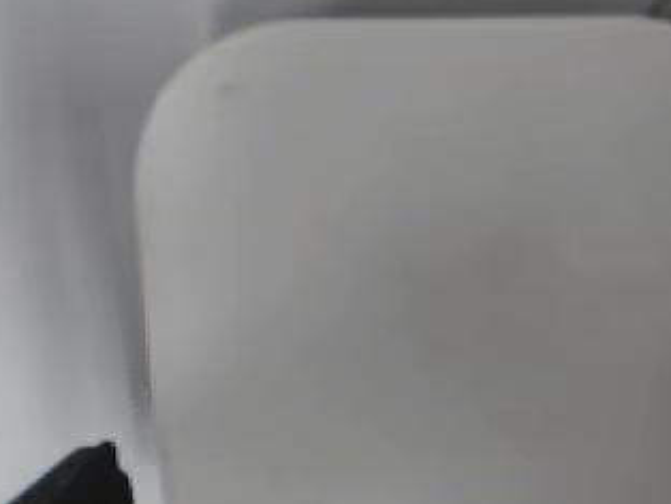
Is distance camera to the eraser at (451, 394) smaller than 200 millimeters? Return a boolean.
True

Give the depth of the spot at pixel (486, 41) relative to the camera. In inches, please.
4 inches.

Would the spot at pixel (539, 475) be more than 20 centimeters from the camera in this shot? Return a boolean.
False

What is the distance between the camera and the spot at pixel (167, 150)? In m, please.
0.10 meters.

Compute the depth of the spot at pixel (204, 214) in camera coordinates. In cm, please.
10 centimeters.

